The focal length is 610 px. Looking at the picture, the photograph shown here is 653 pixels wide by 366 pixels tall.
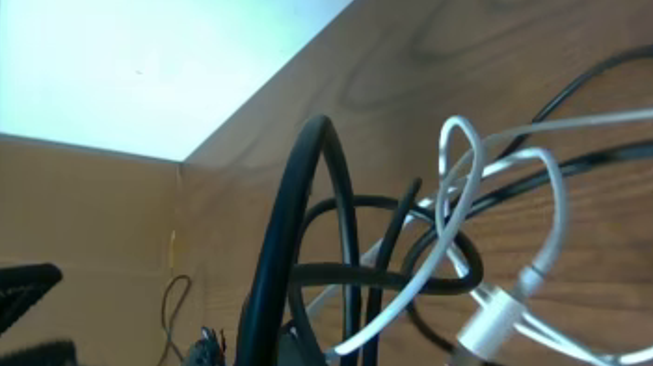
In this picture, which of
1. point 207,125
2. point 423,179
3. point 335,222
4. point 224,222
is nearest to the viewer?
point 423,179

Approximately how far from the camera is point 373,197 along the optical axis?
0.548 metres

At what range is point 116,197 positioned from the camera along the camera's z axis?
108.5cm

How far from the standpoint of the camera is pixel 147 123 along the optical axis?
3.176 ft

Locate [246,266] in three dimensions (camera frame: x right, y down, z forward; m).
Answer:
(-0.106, 0.109, 0.787)

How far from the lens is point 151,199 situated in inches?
44.06

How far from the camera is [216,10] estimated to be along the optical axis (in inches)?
25.62

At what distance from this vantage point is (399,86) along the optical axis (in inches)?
21.46

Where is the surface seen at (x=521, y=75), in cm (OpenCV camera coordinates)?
(12.7, -7.2, 42.2)

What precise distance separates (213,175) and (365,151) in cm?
45.2

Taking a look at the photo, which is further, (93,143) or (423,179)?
(93,143)

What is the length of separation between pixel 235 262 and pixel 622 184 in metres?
0.560

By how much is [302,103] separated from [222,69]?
0.461 feet

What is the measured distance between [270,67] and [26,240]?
554 mm

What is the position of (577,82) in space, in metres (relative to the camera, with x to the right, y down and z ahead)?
(0.146, -0.060, 0.382)

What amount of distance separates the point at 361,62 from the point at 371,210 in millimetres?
153

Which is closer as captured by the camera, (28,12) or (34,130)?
(28,12)

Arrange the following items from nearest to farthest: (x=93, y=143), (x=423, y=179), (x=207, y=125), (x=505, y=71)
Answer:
(x=505, y=71) → (x=423, y=179) → (x=207, y=125) → (x=93, y=143)

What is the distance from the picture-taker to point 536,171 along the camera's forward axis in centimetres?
39.8

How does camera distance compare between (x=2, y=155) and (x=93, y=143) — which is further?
(x=93, y=143)

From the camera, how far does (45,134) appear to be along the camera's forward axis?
3.339ft

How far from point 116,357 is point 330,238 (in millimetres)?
608

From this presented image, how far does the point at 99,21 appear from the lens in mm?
666
